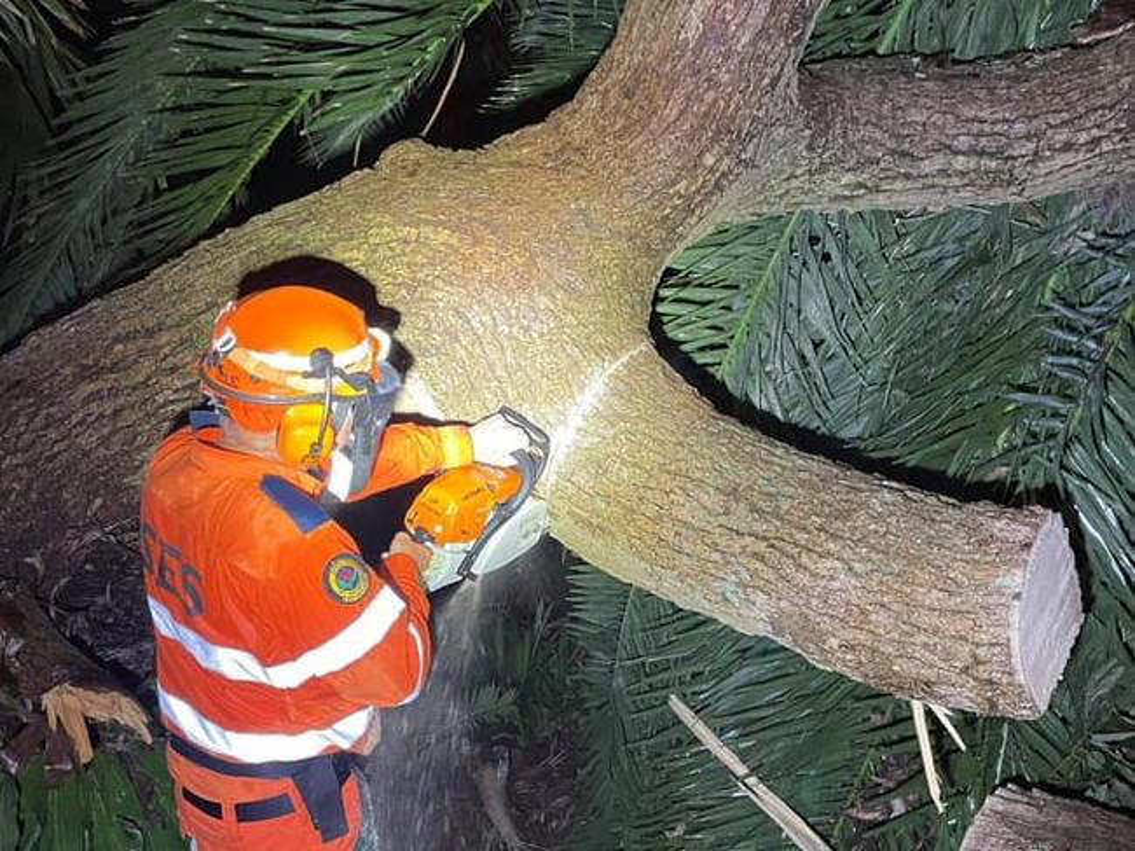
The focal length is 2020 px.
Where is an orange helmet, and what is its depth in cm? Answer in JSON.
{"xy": [304, 378], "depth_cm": 318.9}
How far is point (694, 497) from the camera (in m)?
3.637
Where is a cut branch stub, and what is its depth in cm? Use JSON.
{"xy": [816, 553], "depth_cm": 351.7}
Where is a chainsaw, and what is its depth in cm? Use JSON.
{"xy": [481, 512], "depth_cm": 347.6}
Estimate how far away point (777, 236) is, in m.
4.949
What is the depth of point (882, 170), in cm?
436.1
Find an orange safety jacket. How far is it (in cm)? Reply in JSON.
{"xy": [278, 600], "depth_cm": 330.0}
